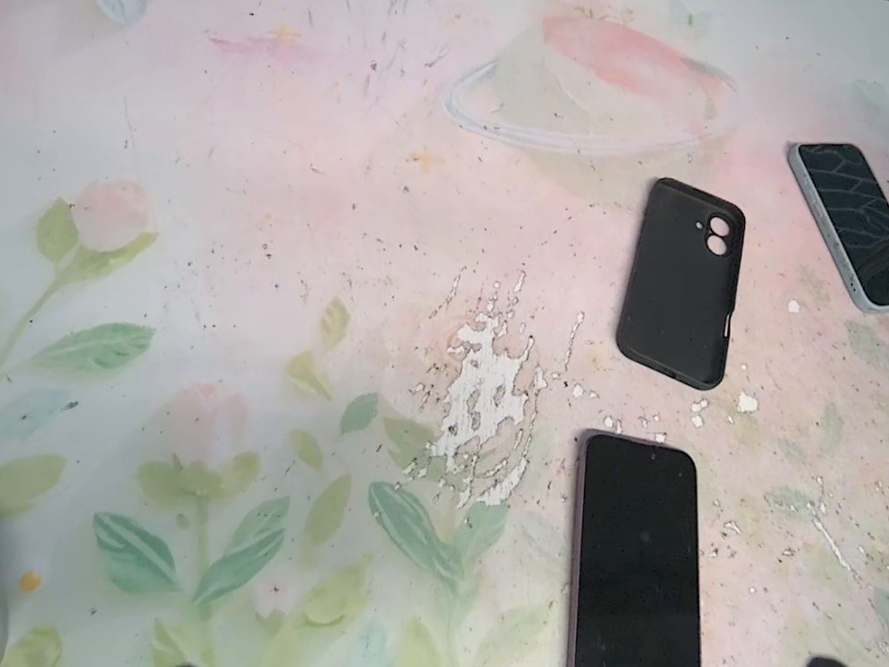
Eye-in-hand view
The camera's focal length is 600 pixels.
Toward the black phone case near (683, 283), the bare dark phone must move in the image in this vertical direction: up.
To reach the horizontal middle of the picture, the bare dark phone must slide left.
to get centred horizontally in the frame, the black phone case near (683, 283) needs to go left.
